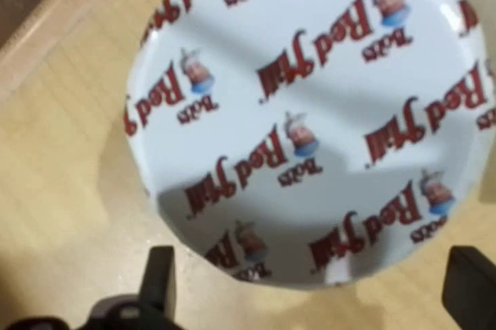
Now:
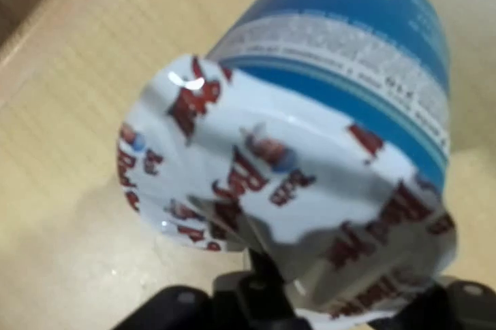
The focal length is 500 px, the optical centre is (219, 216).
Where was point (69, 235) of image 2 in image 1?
[115, 191]
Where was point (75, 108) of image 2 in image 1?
[132, 50]
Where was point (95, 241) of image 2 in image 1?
[142, 199]
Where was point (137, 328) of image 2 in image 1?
on the gripper
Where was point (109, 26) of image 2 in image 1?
out of view
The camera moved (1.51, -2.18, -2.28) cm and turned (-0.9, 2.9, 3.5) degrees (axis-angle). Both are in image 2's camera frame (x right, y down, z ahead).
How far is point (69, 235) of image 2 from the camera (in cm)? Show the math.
In image 1: (115, 191)
Lens distortion: small
Corrected for the turn = (115, 191) rotated by (0.9, -2.9, -3.5) degrees = (87, 190)
Parallax in y = 190 − 235 = -45 px
Pixels from centre = 190 − 216 = -26 px
Depth = (focal length × move down − pixels from centre × move ahead) ÷ parallax = (500 × (-2.18) − (-26) × (-2.28)) ÷ (-45) = (-1090 − 59.28) ÷ (-45) = -1149.28 ÷ (-45) = 25.5 cm
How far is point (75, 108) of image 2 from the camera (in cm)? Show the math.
In image 1: (132, 50)
Lens distortion: small
Corrected for the turn = (132, 50) rotated by (0.9, -2.9, -3.5) degrees = (95, 46)
Parallax in y = 46 − 108 = -62 px
Pixels from centre = 46 − 216 = -170 px
Depth = (focal length × move down − pixels from centre × move ahead) ÷ parallax = (500 × (-2.18) − (-170) × (-2.28)) ÷ (-62) = (-1090 − 387.6) ÷ (-62) = -1477.6 ÷ (-62) = 23.8 cm
